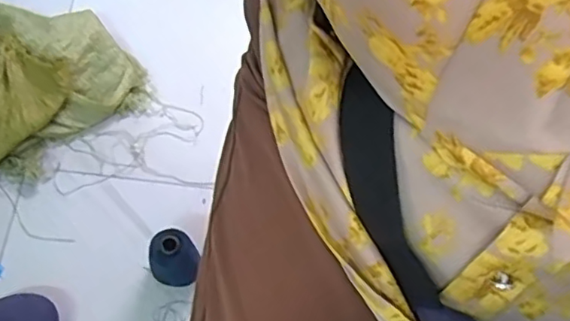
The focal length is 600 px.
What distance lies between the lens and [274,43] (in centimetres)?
36.6

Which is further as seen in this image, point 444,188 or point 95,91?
point 95,91

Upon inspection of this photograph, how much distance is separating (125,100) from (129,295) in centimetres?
30.4

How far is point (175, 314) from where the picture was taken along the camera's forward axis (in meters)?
0.79

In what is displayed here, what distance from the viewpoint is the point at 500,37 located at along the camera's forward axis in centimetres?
20.2

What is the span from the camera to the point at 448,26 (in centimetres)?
21.2

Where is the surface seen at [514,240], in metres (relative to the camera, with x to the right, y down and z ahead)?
(0.102, 0.036, 0.282)

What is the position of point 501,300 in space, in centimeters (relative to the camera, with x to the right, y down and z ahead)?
(10.7, 7.0, 31.1)

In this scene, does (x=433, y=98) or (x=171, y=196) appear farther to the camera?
(x=171, y=196)

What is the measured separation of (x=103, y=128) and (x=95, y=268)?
22.1 centimetres

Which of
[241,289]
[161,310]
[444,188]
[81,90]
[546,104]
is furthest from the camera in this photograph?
[81,90]

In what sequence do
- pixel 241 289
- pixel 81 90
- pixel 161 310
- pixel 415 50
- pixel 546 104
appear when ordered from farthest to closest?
pixel 81 90
pixel 161 310
pixel 241 289
pixel 415 50
pixel 546 104

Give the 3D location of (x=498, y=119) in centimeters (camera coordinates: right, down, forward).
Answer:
(7.2, -1.4, 21.4)

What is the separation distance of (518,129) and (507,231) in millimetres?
86

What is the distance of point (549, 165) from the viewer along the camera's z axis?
222mm

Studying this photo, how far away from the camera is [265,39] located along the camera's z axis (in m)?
0.38

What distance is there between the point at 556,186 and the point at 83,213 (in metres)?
0.74

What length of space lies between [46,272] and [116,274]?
99mm

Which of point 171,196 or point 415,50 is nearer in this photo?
point 415,50

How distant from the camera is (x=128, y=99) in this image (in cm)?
91.2

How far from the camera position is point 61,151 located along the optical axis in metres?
0.88

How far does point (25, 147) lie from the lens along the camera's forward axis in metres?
0.85

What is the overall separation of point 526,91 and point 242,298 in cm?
18.9
